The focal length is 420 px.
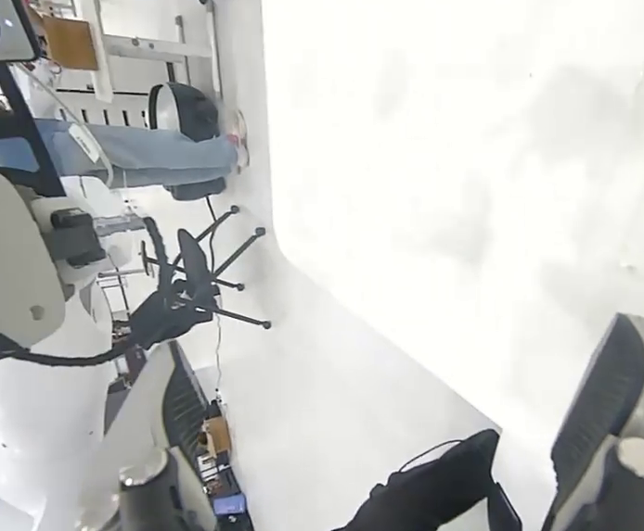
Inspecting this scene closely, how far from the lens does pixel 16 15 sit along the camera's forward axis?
207 millimetres

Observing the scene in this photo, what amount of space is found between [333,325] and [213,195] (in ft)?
5.560

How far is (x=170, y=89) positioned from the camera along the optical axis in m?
2.677

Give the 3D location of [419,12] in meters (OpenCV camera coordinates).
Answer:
(0.070, -0.170, 0.296)

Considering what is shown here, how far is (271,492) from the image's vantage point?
11.108 ft

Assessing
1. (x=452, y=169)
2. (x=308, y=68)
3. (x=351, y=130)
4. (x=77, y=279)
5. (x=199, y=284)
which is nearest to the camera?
(x=77, y=279)

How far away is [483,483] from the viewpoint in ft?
2.743

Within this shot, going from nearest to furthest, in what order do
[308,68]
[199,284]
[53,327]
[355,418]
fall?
1. [53,327]
2. [308,68]
3. [355,418]
4. [199,284]

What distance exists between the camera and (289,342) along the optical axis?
2.531 meters

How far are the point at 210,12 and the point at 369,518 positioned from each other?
104.89 inches

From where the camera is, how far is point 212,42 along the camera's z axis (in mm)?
2606

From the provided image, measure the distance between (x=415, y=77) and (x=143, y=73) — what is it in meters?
3.281

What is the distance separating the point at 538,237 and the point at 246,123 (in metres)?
2.363

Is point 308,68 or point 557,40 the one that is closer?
point 557,40

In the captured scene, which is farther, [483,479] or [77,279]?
[483,479]

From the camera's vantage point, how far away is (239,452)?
411.9cm

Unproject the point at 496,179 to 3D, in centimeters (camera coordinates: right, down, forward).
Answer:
(11.2, -5.3, 25.4)

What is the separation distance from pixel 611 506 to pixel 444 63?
0.939 ft

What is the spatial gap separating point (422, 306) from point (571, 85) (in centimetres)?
18.7

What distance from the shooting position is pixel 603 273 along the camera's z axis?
19.9 cm

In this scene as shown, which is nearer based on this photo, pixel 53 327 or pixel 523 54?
pixel 53 327

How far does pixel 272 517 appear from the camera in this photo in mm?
3431

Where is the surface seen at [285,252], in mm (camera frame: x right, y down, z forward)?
(-44, -13, 582)
